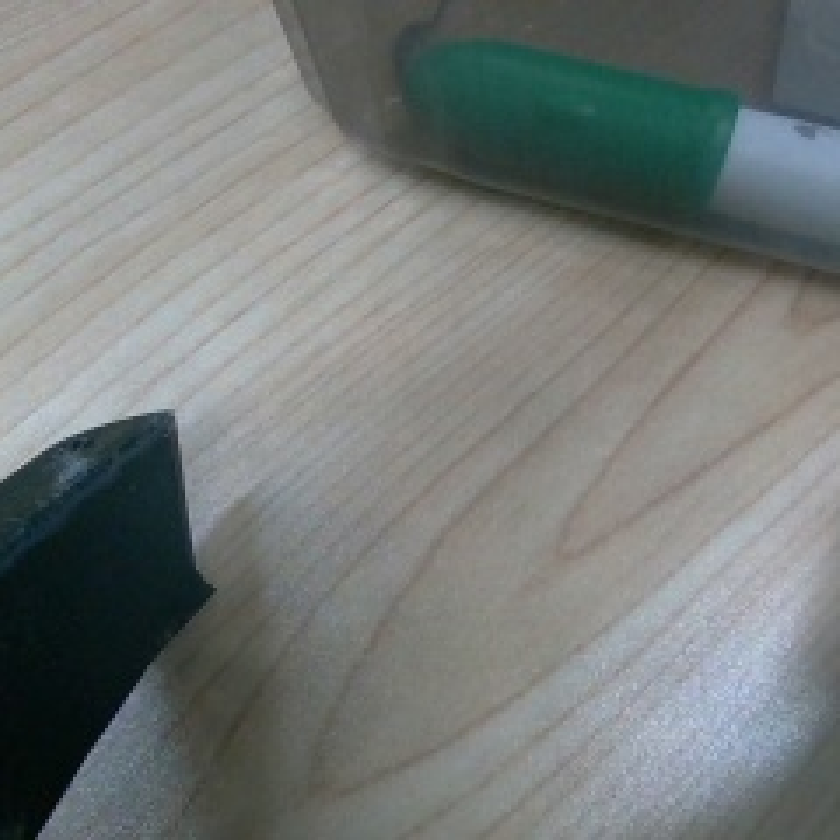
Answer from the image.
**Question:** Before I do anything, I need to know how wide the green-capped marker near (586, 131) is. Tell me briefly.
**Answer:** Roughly 0.018 m.

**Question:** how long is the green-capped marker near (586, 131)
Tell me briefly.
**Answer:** Approximately 0.046 m.

